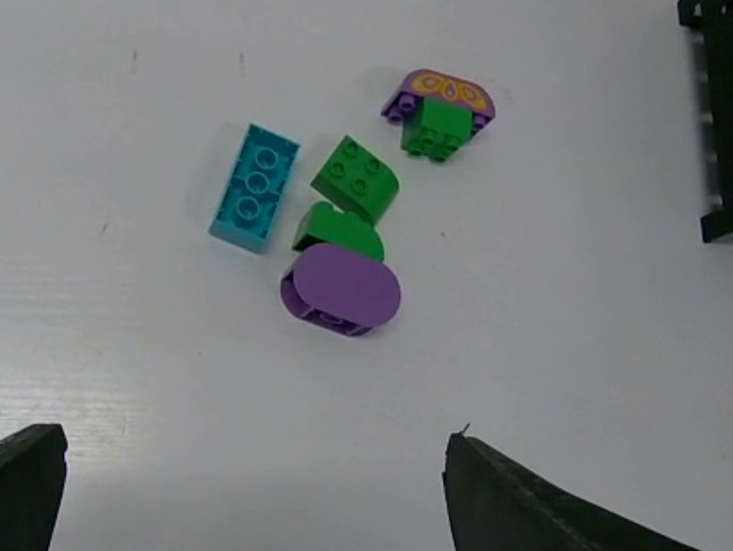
Question: Taking x to grow rightward, would the offset dx = x_object - x_centre for the teal brick @ 254,186 be positive or negative?
Answer: negative

Question: If a horizontal line swept down the image from its top edge, which would it touch first, the green brick @ 354,176 or the purple brick @ 342,288?
Answer: the green brick

Question: Compared with the spot now at the image centre, does the teal brick @ 254,186 slip out of the picture earlier or later when the camera turns right?
Answer: earlier

